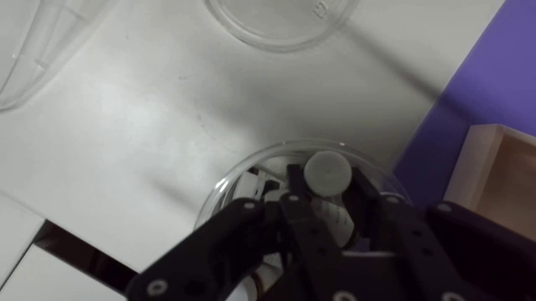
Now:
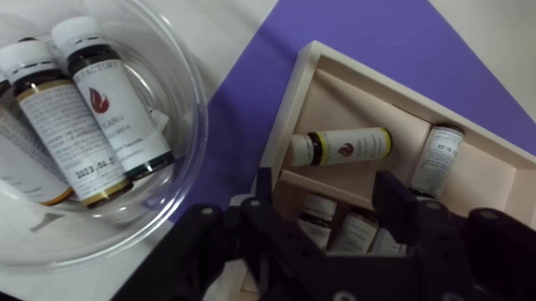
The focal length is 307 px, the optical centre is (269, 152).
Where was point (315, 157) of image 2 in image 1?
hidden
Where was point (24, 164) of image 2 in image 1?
hidden
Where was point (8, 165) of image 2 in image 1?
hidden
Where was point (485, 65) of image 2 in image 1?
out of view
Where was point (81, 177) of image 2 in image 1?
hidden
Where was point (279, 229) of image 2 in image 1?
on the gripper
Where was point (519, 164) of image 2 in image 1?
out of view
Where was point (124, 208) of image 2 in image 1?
hidden
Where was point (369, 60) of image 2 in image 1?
out of view
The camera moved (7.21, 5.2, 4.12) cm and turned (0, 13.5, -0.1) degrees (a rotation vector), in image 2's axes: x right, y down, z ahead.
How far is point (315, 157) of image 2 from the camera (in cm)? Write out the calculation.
Match in image 1: hidden, so can't triangulate
Depth by eye ≈ 21.1 cm
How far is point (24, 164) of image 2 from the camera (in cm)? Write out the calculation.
Match in image 1: hidden, so can't triangulate
Depth by eye ≈ 14.3 cm
